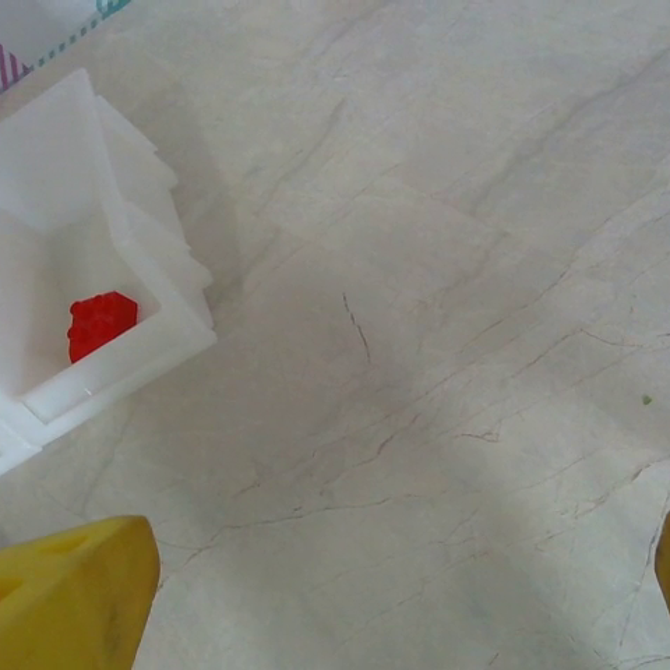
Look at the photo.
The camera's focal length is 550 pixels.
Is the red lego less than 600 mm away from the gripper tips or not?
yes

